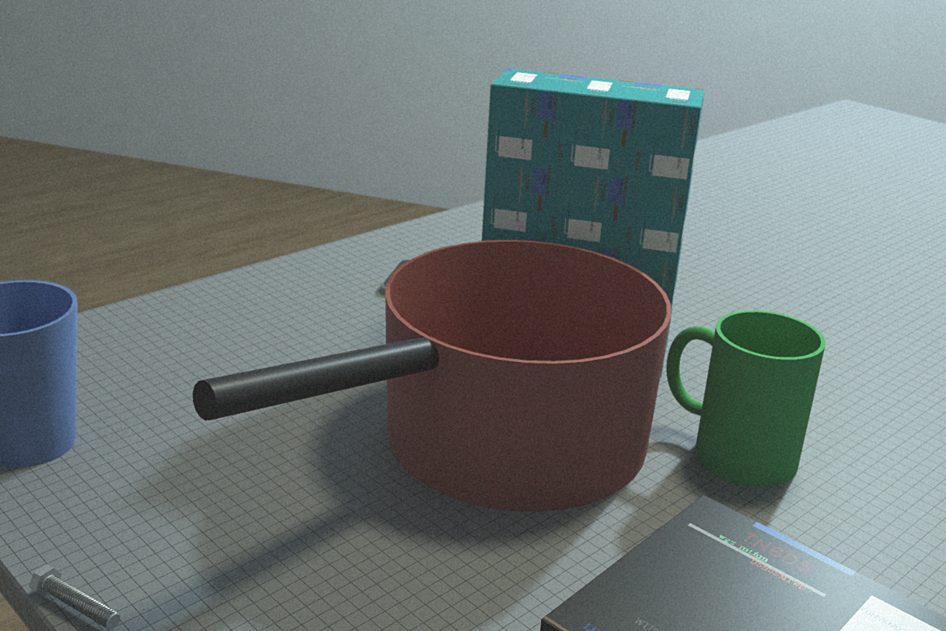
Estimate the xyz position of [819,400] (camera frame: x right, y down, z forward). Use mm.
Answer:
(282, 69, 864)

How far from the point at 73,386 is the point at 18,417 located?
0.140ft

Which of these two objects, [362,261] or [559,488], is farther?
[362,261]

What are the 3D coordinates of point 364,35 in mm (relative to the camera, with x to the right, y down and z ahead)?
(-330, -852, 3241)

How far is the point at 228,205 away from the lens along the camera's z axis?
3321 mm

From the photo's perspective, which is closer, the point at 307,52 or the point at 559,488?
the point at 559,488

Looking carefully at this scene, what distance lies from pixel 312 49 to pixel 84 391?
2.653 metres

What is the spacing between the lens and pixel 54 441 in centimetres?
73.1

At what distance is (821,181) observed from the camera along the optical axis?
137.3cm

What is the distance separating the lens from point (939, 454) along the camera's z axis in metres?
0.800

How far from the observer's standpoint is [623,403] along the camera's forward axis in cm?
69.8

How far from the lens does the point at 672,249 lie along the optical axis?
2.738 ft

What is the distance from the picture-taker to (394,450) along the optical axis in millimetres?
761

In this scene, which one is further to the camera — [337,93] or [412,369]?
[337,93]

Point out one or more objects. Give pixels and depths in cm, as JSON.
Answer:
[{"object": "bolt", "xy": [72, 596], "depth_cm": 60.1}, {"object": "pot", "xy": [493, 402], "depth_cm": 67.5}]

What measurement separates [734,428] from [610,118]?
0.248m

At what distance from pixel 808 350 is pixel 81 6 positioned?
3.315 m

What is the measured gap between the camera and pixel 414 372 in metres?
0.672
